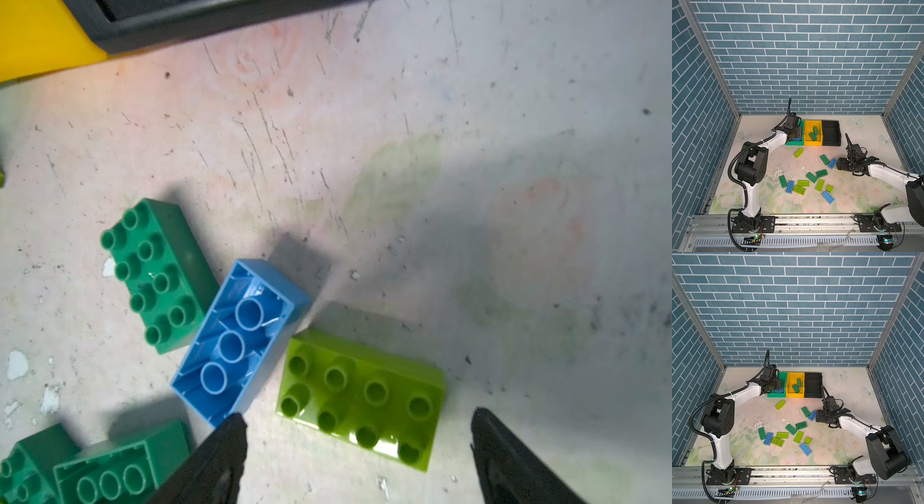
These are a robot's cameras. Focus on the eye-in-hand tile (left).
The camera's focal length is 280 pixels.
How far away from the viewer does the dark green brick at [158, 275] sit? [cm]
The dark green brick at [158, 275] sits 13.5 centimeters from the camera.

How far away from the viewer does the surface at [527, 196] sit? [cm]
The surface at [527, 196] sits 10.9 centimeters from the camera.

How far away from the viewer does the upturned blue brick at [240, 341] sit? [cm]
The upturned blue brick at [240, 341] sits 13.1 centimeters from the camera.

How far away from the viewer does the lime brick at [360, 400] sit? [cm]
The lime brick at [360, 400] sits 10.9 centimeters from the camera.

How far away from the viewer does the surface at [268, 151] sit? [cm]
The surface at [268, 151] sits 14.5 centimeters from the camera.

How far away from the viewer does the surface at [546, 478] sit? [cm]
The surface at [546, 478] sits 6.0 centimeters from the camera.

